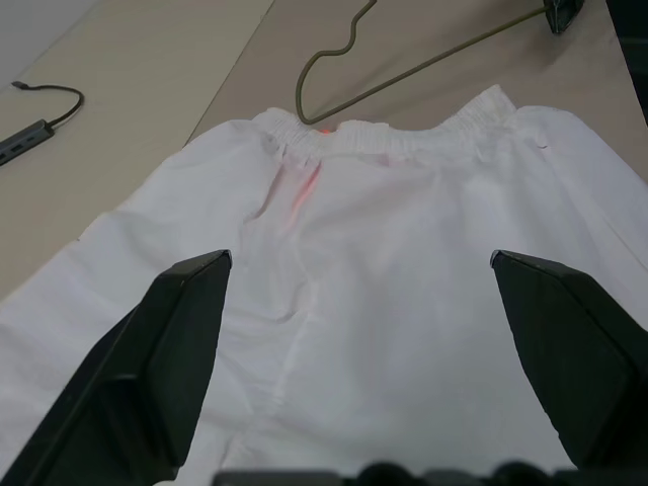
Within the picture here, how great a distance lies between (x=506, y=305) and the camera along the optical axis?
0.099 meters

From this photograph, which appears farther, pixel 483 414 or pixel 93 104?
pixel 93 104

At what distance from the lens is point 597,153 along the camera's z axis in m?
0.261

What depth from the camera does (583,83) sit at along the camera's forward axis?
1.048 feet

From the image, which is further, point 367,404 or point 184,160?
point 184,160

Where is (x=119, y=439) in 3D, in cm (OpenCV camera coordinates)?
(-3.1, 3.0, 6.1)

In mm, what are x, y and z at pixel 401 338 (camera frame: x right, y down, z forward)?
(45, 54, 225)

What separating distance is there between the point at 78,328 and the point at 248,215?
0.475 feet

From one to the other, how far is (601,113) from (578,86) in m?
0.037

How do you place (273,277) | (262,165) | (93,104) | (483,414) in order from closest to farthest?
(483,414) < (273,277) < (262,165) < (93,104)

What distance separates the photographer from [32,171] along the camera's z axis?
44.1 centimetres

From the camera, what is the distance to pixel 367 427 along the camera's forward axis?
0.671ft

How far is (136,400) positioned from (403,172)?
0.816 feet

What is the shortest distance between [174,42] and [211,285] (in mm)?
580

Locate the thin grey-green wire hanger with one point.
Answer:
(424, 65)

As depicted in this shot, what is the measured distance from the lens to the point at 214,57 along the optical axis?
499mm

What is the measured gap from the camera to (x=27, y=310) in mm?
301

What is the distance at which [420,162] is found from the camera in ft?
0.943
